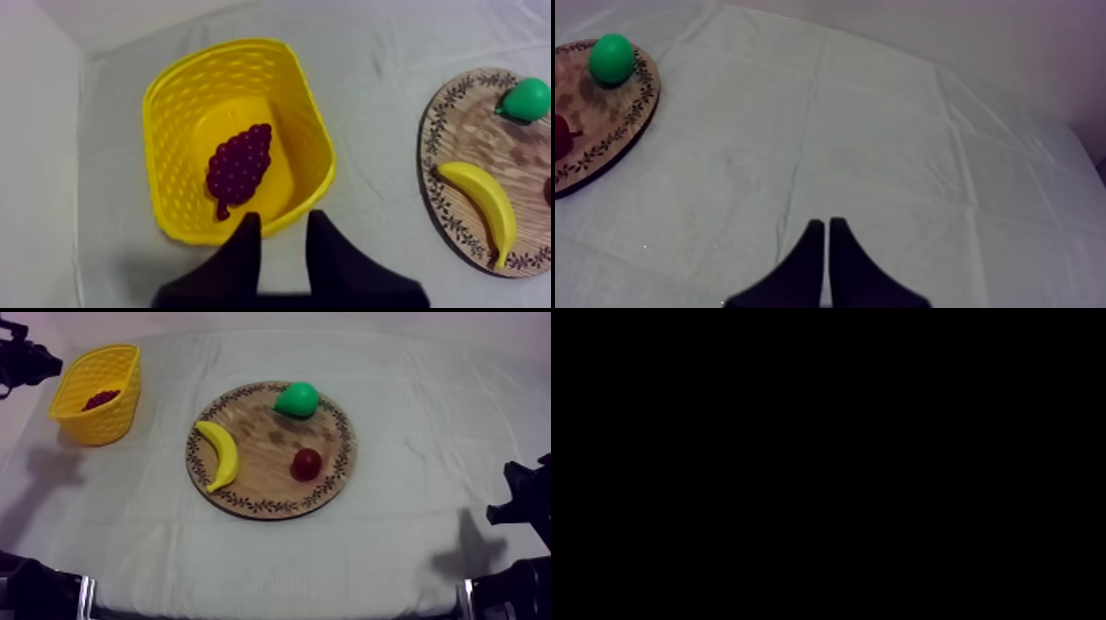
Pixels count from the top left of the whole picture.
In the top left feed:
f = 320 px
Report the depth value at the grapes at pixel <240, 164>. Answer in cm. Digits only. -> 38.5
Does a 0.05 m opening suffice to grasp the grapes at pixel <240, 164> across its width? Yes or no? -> no
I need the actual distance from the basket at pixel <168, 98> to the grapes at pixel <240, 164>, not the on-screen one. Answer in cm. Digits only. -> 13.0
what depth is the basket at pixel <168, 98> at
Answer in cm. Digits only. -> 39.7
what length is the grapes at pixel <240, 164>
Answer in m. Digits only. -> 0.117
